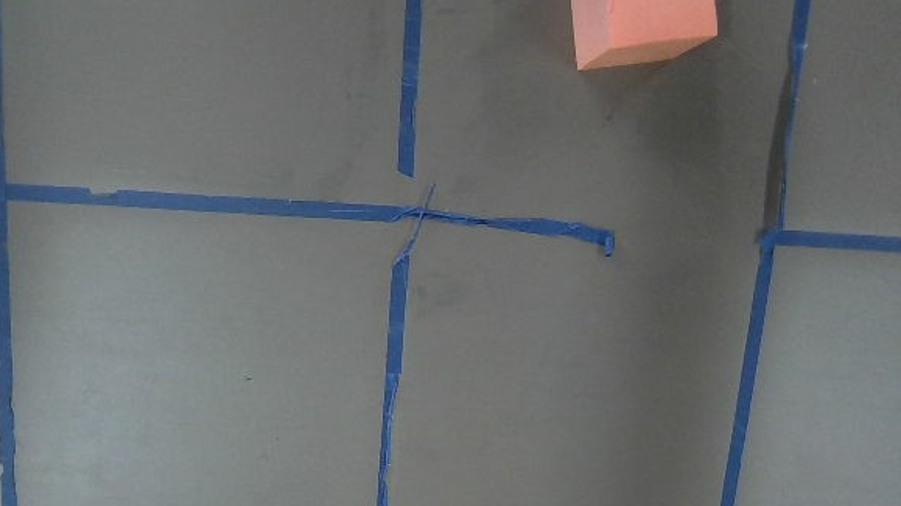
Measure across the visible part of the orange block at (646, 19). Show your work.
Physical size ≈ 7.9 cm
Edge pixels: (573, 27), (715, 12)
Size in pixels = √((715 - 573)² + (27 - 12)²) = 143 px
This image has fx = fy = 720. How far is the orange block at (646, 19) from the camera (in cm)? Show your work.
Distance = focal length × physical size / size in pixels = 720 × 7.9 / 143 = 39.8 cm
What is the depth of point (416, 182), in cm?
44.8
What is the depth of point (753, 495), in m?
0.505
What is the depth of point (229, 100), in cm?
43.2
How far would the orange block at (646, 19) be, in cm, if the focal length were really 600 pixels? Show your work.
Distance = focal length × physical size / size in pixels = 600 × 7.9 / 143 = 33.1 cm
